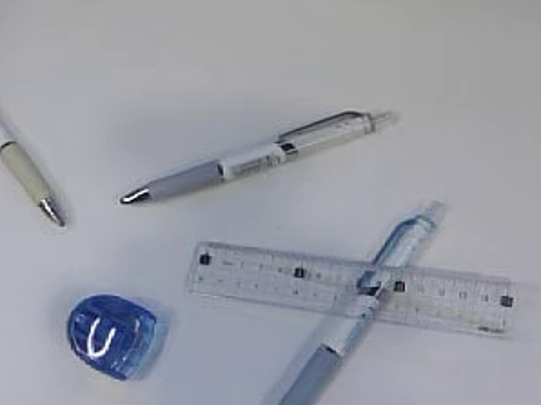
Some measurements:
Estimate the distance from the camera to the spot at (463,345). Answer in cm. 43 centimetres.
Estimate the distance from the camera to the spot at (476,160). Answer in cm. 47 centimetres.
Estimate the distance from the camera to the spot at (177,204). Answer in cm. 47 centimetres.
Estimate the distance from the camera to the spot at (280,177). Answer in cm. 47 centimetres.
Estimate the distance from the camera to the spot at (436,39). Answer in cm. 49 centimetres.
Estimate the distance from the camera to the spot at (220,57). Answer in cm. 50 centimetres.
What's the distance to the spot at (29,385) from the camera position in cm? 44 centimetres.
